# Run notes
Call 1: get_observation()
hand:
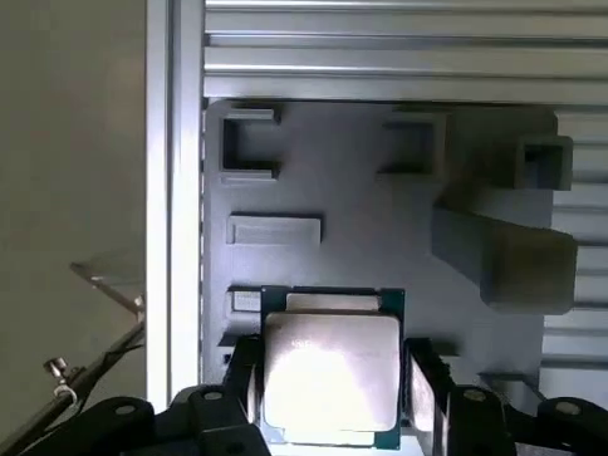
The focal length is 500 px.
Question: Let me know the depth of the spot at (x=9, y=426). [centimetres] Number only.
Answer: 117.7

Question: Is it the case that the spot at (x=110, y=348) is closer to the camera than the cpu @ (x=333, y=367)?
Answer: nope

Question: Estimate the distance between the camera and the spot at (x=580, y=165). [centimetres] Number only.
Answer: 30.3

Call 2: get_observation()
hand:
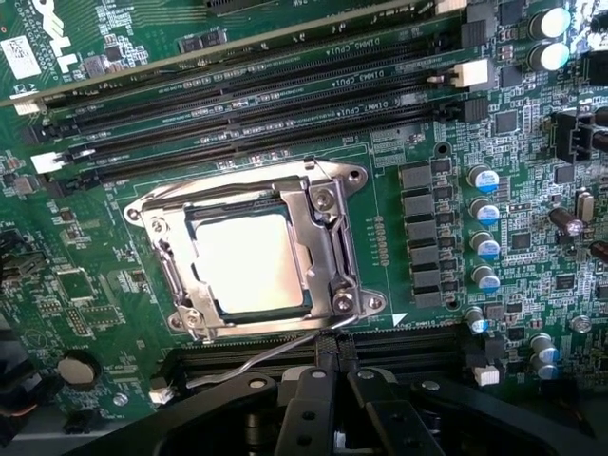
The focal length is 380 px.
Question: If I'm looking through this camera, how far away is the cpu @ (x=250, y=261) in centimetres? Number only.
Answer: 15.3

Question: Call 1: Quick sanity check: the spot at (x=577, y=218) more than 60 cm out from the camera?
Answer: nope

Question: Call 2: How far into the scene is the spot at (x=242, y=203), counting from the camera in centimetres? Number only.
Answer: 14.7

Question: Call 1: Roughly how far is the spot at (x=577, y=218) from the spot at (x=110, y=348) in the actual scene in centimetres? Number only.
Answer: 50.9

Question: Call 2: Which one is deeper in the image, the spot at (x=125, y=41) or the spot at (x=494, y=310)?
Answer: spot at (x=494, y=310)

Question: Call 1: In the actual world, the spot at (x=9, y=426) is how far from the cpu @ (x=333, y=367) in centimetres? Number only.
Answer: 133.8

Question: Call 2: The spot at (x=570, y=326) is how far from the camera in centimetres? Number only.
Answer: 15.6

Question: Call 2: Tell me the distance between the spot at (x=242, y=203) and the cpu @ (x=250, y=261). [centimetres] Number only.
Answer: 2.4

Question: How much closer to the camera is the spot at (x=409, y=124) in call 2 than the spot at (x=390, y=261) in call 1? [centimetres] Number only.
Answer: 17.2

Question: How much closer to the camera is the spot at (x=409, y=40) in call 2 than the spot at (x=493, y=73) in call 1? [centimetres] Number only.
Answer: 17.9

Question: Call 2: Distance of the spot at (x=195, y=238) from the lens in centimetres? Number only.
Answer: 15.5

